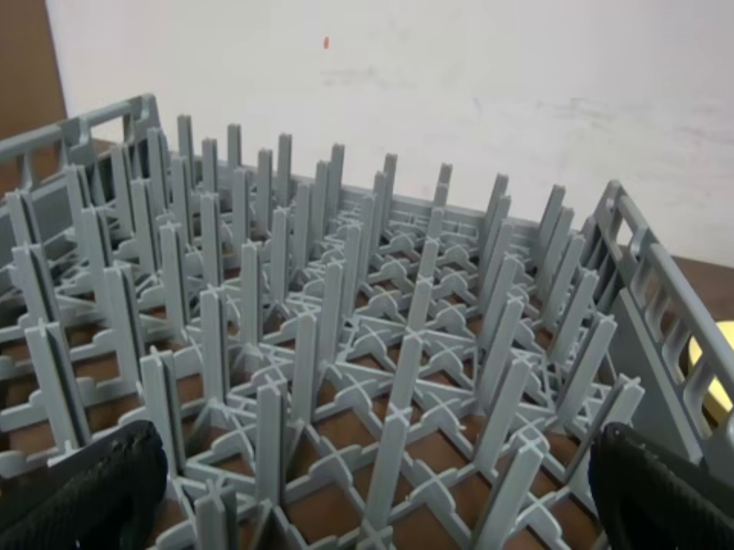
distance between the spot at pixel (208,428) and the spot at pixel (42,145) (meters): 0.271
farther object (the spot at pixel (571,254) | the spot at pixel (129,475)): spot at pixel (571,254)
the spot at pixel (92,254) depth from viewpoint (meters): 0.341
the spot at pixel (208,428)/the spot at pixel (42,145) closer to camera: spot at pixel (208,428)
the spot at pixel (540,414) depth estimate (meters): 0.315
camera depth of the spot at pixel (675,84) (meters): 0.493
